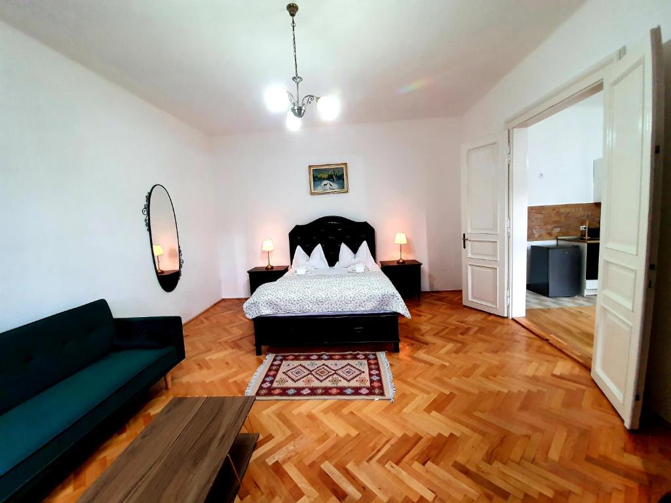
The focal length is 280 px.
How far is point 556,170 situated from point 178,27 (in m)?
5.79

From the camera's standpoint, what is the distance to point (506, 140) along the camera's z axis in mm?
3414

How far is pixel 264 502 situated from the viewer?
1468mm

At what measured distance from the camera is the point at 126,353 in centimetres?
236

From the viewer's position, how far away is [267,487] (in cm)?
154

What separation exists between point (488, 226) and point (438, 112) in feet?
6.66

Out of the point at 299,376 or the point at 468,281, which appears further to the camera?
the point at 468,281

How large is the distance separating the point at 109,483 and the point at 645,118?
10.8 ft

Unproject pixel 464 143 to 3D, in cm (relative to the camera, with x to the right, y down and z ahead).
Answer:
(182, -152, 398)

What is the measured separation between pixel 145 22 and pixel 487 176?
3862 millimetres

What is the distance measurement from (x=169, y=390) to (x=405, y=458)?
205cm

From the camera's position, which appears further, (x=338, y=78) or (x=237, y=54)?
(x=338, y=78)

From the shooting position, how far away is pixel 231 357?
3.06 m

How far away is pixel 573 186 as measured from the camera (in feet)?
16.4

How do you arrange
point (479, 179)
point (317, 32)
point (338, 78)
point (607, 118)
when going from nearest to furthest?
point (607, 118), point (317, 32), point (338, 78), point (479, 179)

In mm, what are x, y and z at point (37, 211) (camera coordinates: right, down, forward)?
(-2359, -314, 2244)

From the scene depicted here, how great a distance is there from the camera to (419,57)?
2814mm

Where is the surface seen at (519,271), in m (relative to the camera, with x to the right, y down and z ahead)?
(2.32, 0.25, 3.58)

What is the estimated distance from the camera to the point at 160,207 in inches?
144

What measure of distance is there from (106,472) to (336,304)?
2.05 m

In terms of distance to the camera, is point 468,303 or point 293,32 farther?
point 468,303

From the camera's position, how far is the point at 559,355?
8.98 ft

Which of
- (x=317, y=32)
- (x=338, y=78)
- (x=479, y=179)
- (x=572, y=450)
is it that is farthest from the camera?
(x=479, y=179)
